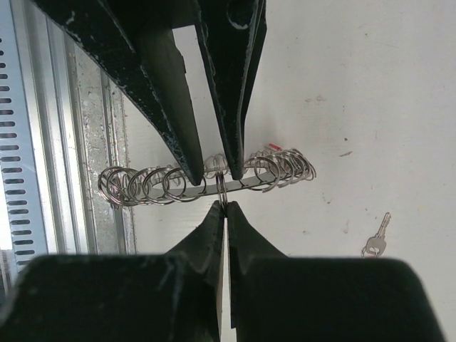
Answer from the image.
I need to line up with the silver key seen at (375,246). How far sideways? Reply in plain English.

For the silver key seen at (375,246): 6.9 inches to the right.

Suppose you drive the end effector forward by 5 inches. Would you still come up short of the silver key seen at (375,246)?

no

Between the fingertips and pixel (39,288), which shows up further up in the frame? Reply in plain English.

The fingertips are further up in the frame.

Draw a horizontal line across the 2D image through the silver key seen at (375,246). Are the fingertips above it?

Yes.

